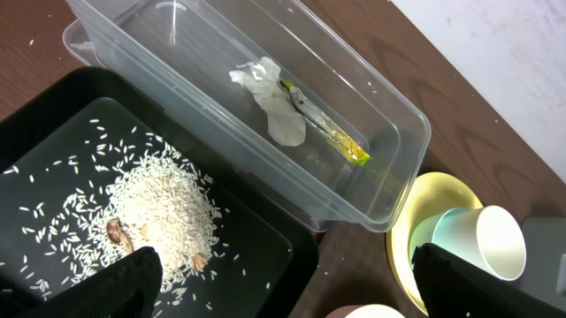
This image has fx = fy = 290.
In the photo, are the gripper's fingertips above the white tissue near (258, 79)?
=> No.
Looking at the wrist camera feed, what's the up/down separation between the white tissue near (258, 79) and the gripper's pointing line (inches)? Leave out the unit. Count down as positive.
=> -0.6
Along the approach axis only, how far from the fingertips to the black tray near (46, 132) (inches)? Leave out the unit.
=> 6.2
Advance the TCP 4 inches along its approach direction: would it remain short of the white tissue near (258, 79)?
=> Yes.
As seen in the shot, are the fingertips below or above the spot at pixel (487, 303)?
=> Above.
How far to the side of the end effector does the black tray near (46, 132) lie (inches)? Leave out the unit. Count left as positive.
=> 8.0
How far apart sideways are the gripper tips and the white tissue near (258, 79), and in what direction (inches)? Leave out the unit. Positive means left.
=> 1.1
